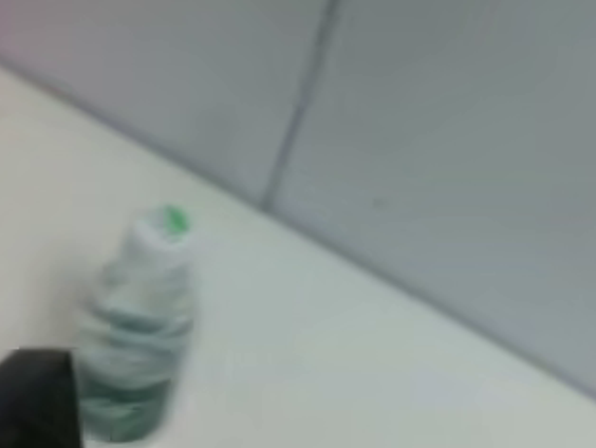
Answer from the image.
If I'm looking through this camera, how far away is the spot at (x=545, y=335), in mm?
806mm
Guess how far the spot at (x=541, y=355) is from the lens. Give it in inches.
32.3in
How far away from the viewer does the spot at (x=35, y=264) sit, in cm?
77.6cm
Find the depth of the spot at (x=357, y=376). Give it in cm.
78.1cm
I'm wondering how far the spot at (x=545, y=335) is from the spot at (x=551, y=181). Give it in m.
0.134m
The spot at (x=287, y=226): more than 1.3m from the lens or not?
nope
